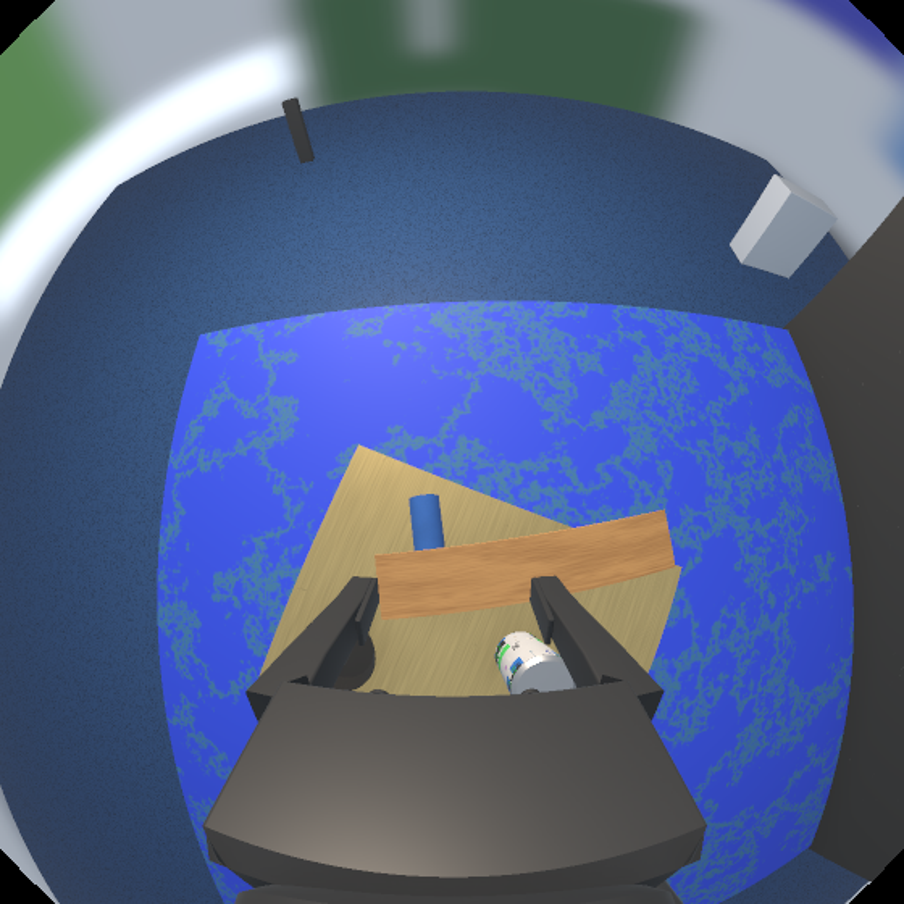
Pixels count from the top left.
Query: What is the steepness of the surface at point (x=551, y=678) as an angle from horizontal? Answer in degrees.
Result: 0
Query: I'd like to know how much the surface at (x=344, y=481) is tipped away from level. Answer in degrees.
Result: 1
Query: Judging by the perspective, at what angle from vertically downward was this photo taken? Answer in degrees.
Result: 19
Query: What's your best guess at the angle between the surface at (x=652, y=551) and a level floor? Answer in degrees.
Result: 0
